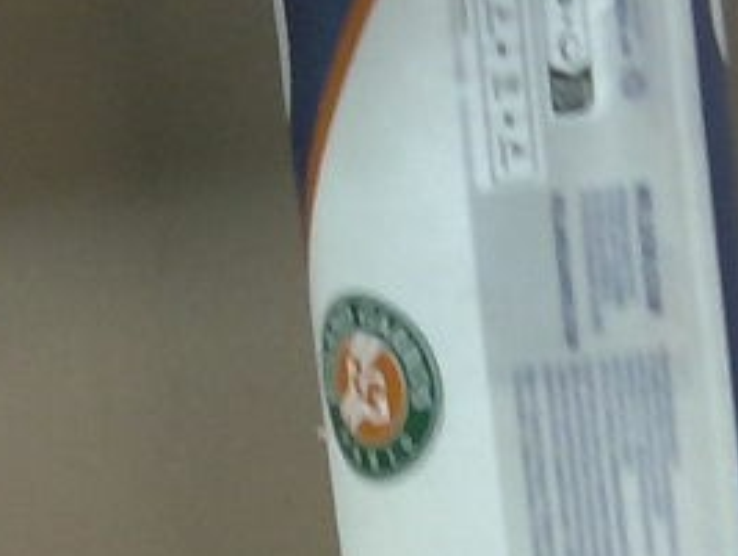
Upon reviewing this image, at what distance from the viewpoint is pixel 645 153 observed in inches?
7.27

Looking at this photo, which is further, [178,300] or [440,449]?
[178,300]

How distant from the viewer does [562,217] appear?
18.2cm

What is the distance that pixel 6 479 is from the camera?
0.884 ft

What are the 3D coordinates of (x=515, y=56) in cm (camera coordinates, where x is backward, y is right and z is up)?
(-18.1, 2.1, 3.1)

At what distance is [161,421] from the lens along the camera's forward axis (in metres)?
0.27

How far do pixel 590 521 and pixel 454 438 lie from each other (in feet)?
0.07

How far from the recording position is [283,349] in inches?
10.29

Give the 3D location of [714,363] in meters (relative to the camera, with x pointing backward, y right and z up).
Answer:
(-0.191, 0.051, -0.013)

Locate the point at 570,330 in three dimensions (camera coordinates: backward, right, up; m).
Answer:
(-0.184, 0.029, -0.008)

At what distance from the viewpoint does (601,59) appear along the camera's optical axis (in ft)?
0.60

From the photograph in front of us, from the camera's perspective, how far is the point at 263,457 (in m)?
0.26

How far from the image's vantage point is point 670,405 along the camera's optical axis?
0.19 metres

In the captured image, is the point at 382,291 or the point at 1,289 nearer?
the point at 382,291

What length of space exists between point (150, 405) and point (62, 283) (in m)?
0.03

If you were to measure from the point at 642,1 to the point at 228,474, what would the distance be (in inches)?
5.20

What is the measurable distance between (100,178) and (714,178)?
0.13 metres

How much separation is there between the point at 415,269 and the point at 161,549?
0.11 m

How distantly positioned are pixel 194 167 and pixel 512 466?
4.18 inches

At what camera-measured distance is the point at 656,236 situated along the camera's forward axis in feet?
0.61

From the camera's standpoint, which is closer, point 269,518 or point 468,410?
point 468,410
